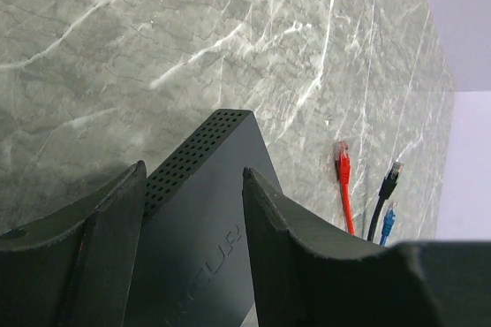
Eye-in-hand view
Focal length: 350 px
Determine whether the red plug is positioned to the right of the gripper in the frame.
yes
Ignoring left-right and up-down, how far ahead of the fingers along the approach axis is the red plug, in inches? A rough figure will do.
4 in
